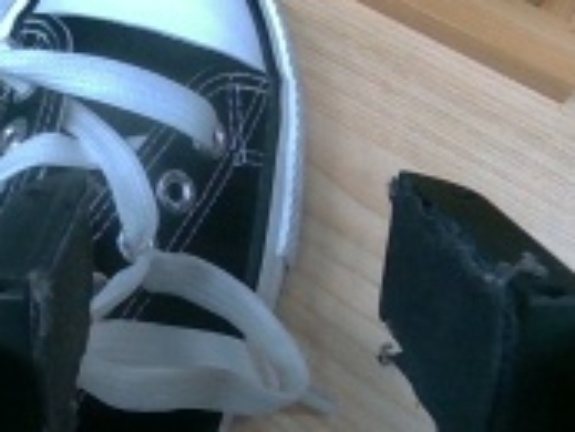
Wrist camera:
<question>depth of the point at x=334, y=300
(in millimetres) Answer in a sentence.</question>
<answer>The camera is separated from the point at x=334, y=300 by 205 mm.</answer>
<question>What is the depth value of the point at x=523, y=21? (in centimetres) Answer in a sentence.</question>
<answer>The point at x=523, y=21 is at a depth of 23.5 cm.</answer>
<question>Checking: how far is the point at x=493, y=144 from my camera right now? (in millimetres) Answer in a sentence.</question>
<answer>Looking through the camera, the point at x=493, y=144 is about 229 mm away.</answer>
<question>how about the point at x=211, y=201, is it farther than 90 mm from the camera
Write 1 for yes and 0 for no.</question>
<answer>1</answer>
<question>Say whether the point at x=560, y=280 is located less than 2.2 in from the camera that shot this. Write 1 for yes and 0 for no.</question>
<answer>0</answer>
